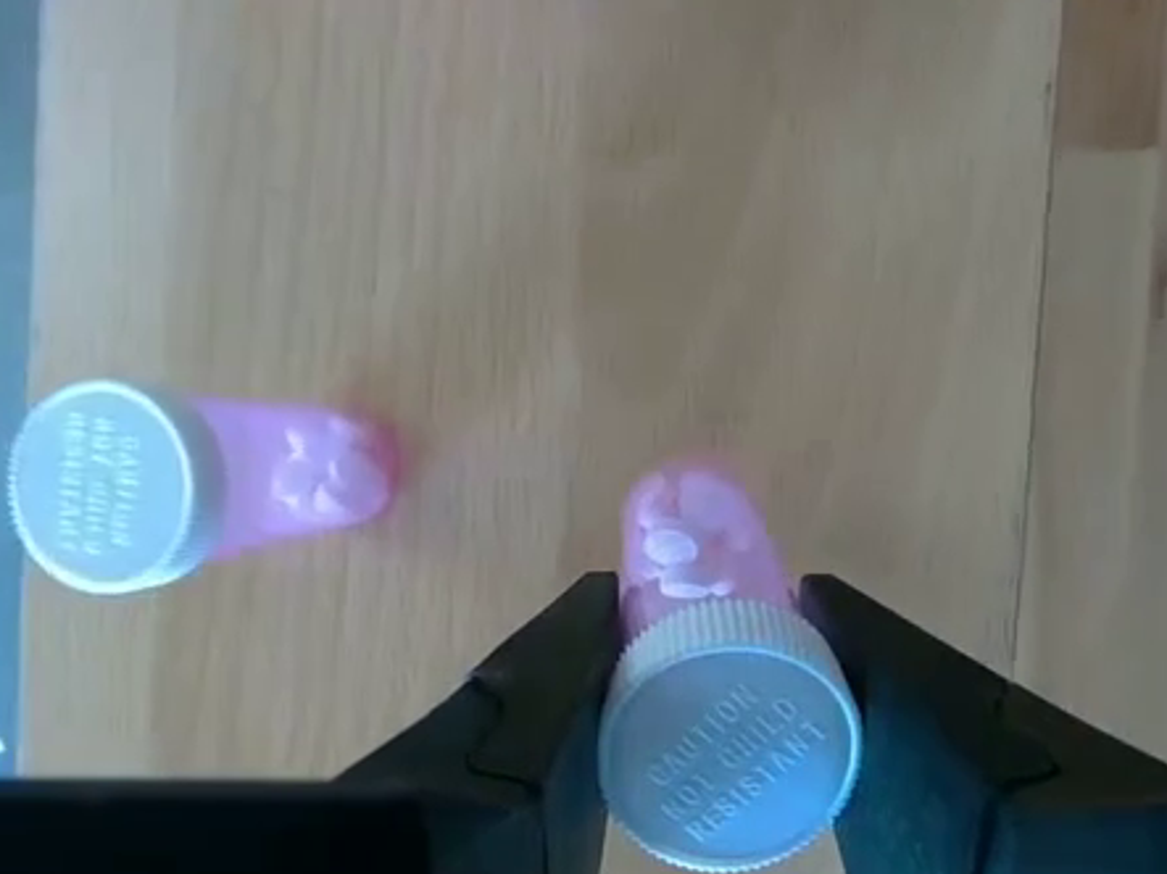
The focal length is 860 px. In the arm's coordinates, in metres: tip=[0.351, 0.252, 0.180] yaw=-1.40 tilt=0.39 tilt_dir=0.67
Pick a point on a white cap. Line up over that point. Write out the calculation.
White cap: at (731, 727)
Spot straight below the gripper: (724, 616)
Offset right in the image ≈ 0.004 m
Offset up in the image ≈ -0.005 m
Image right, in the arm's axes = (cos(yaw), sin(yaw)) = (cos(-1.40), sin(-1.40)) = (0.170, -0.985)
Image up, in the arm's axes = (-sin(yaw), cos(yaw)) = (0.985, 0.170)
Move = offset right * image right + offset up * image up = 0.004 * (0.170, -0.985) + (-0.005) * (0.985, 0.170) = (-0.004, -0.005) m
New position = tip + move = (0.351, 0.252) + (-0.004, -0.005) = (0.347, 0.247) m
Length of the move = sqrt((-0.004)^2 + (-0.005)^2) = 0.006 m
Lined up to begin with (within 0.02 m)? 0.006 < 0.02, so yes
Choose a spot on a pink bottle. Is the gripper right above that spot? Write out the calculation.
Pink bottle: at (162, 483)
Spot straight below the gripper: (724, 616)
Offset right in the image ≈ -0.065 m
Offset up in the image ≈ 0.017 m
Image right, in the arm's axes = (cos(yaw), sin(yaw)) = (cos(-1.40), sin(-1.40)) = (0.170, -0.985)
Image up, in the arm's axes = (-sin(yaw), cos(yaw)) = (0.985, 0.170)
Move = offset right * image right + offset up * image up = -0.065 * (0.170, -0.985) + 0.017 * (0.985, 0.170) = (0.006, 0.067) m
New position = tip + move = (0.351, 0.252) + (0.006, 0.067) = (0.357, 0.319) m
Length of the move = sqrt(0.006^2 + 0.067^2) = 0.067 m
Lined up (within 0.02 m)? 0.067 >= 0.02, so no
